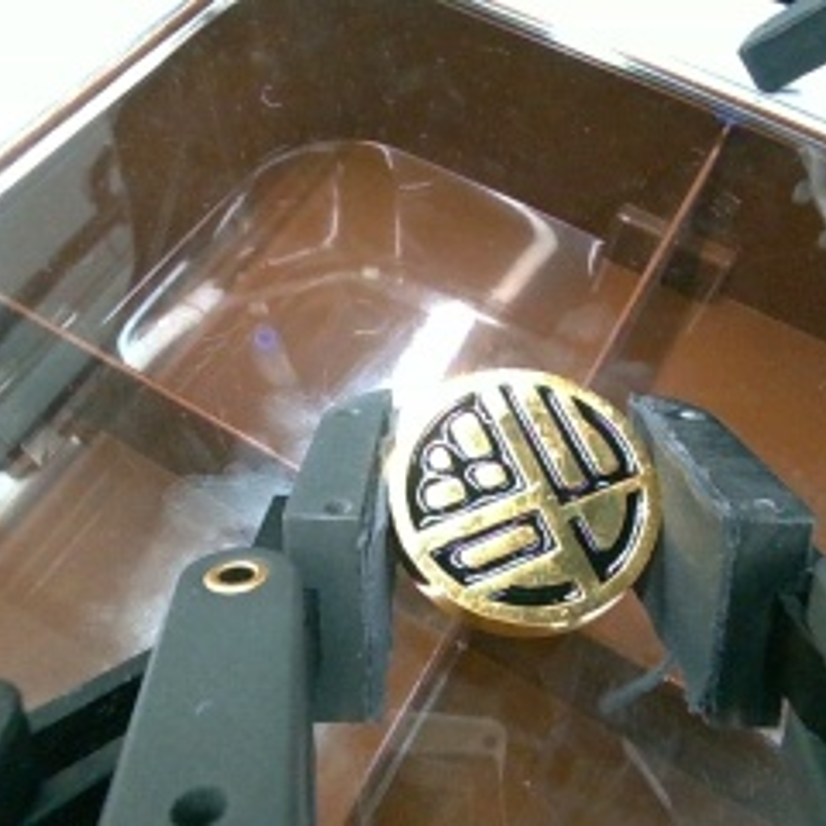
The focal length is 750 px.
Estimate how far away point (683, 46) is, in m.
0.28
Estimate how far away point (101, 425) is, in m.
0.19
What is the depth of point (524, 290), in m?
0.21
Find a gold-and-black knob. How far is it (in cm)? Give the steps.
Position in the image: (521, 511)
Edge pixels: (503, 371), (547, 636)
Size in pixels = √((547 − 503)² + (636 − 371)²) = 269 px
Real size ≈ 3.4 cm
Depth = focal length × real size ÷ size in pixels = 750 × 3.4 ÷ 269 = 9.5 cm
